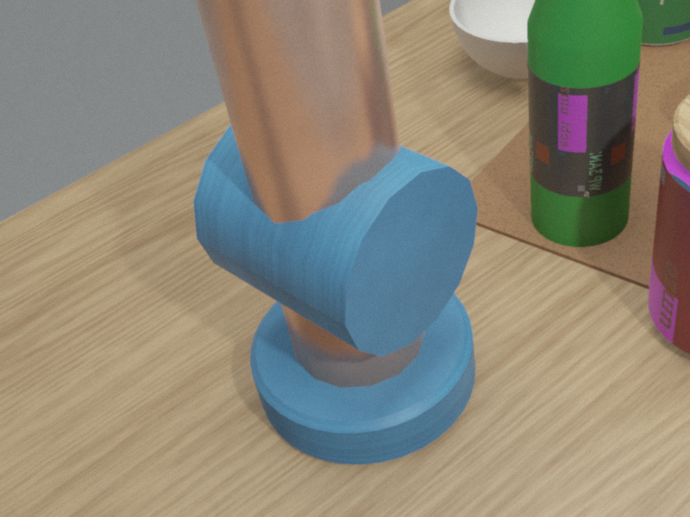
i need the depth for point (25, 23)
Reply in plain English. I'd estimate 2747 millimetres.
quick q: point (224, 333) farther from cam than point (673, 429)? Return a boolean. True
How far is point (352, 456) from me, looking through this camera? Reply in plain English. It's 476 millimetres away.
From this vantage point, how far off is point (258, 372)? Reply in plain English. 495 millimetres from the camera.
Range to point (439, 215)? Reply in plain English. Estimated at 419 millimetres.
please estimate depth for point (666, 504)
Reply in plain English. 443 millimetres or so.
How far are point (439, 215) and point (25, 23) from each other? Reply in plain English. Around 2613 millimetres.
